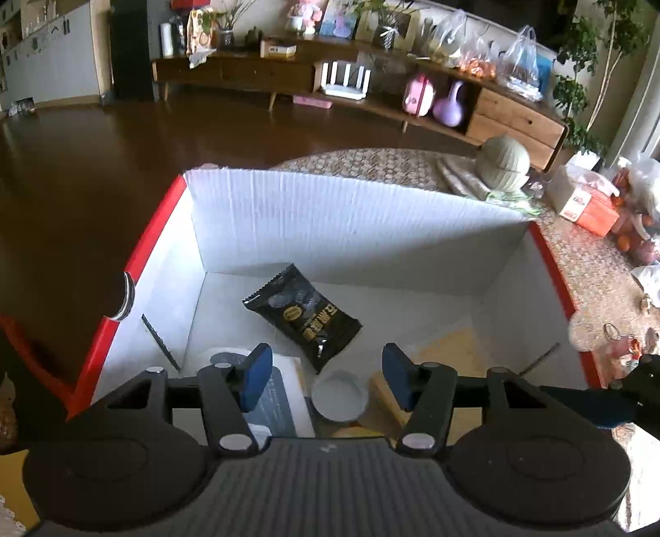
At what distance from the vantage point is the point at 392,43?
1.313 metres

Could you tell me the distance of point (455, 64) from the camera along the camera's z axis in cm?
120.5

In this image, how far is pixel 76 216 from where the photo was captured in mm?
1036

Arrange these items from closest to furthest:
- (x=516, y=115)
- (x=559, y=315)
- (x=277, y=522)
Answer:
(x=277, y=522), (x=559, y=315), (x=516, y=115)

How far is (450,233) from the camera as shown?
0.760 ft

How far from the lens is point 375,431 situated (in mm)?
191

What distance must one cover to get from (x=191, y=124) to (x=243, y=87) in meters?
0.372

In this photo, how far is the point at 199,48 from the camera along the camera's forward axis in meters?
1.479

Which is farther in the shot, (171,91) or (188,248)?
(171,91)

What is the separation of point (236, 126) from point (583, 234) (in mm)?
1639

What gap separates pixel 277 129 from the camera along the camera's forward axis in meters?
1.542

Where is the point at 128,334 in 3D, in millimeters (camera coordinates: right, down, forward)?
(-104, 34, 135)

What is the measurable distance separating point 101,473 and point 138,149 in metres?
1.796

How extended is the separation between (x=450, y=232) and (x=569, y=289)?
0.339 feet

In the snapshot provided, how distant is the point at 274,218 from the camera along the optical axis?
229 mm

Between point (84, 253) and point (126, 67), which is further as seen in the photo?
point (126, 67)

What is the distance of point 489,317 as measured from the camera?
26.7 centimetres

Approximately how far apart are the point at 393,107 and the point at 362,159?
130.1 centimetres

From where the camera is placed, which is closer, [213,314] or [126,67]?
[213,314]

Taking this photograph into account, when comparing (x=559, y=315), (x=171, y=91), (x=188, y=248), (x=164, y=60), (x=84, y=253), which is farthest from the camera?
(x=171, y=91)

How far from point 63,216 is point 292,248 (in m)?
1.433

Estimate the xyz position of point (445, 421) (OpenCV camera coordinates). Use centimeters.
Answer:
(2.8, 3.7, 6.5)

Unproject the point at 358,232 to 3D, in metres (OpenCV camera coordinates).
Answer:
(0.022, -0.027, 0.237)
